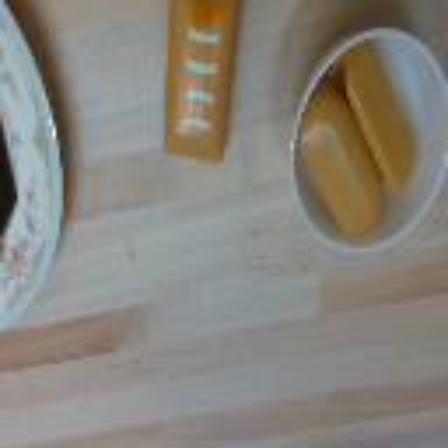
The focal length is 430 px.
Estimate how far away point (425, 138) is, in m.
0.311
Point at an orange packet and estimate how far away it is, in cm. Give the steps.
Position in the image: (201, 78)
Edges: (166, 77), (232, 81)
Apparent size = √((232 - 166)² + (81 - 77)²) = 66 px
Real size ≈ 4.6 cm
Distance from the camera = focal length · real size / apparent size = 430 · 4.6 / 66 = 30.0 cm
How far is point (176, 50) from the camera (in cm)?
29.5
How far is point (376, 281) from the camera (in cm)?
37.0
